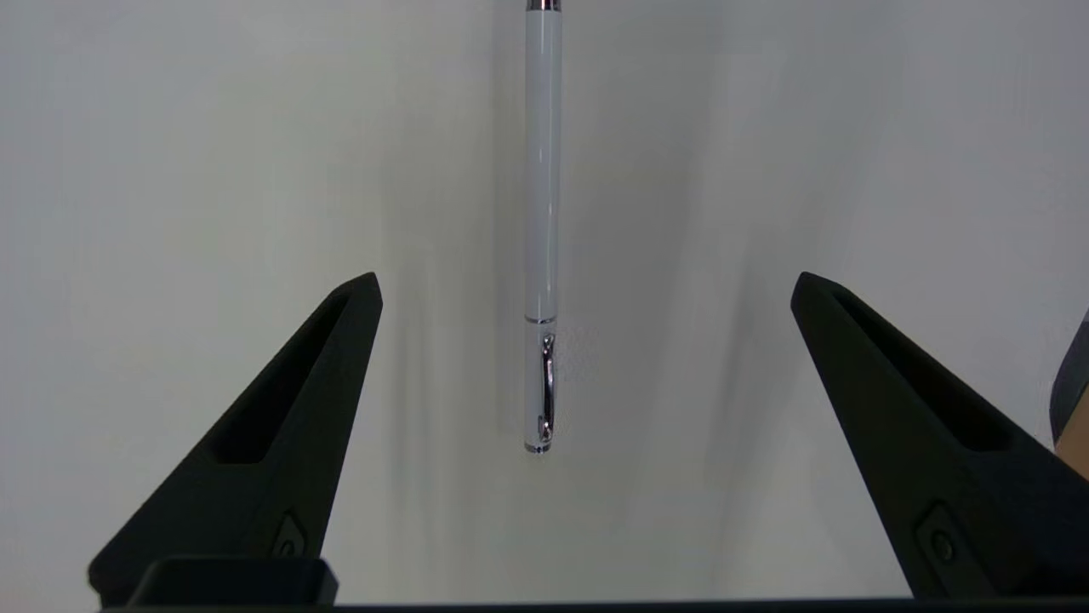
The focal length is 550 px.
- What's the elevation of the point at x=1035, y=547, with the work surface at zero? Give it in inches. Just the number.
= 4.5
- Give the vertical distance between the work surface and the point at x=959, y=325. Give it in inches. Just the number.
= 0.0
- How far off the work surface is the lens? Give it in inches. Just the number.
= 6.2
